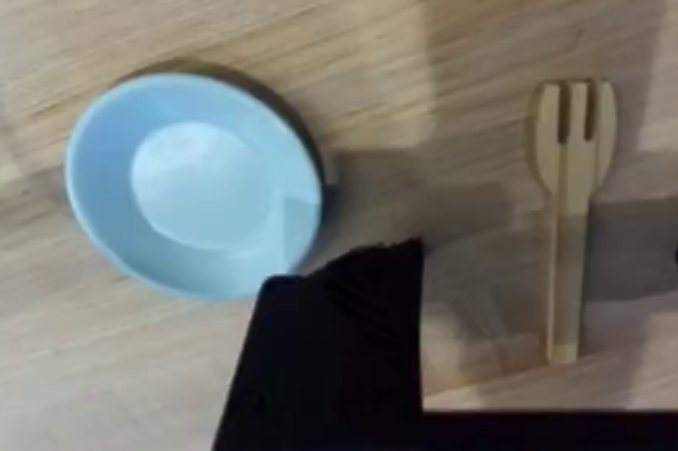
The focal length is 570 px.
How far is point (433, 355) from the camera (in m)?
0.229
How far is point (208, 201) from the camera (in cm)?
18.9
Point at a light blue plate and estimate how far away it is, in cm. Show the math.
Position in the image: (192, 179)
Edges: (71, 136), (315, 233)
Apparent size = √((315 - 71)² + (233 - 136)²) = 263 px
Real size ≈ 7.8 cm
Depth = focal length · real size / apparent size = 570 · 7.8 / 263 = 16.9 cm
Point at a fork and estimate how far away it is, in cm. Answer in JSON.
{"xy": [565, 205], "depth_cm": 19.8}
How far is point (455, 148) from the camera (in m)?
0.189
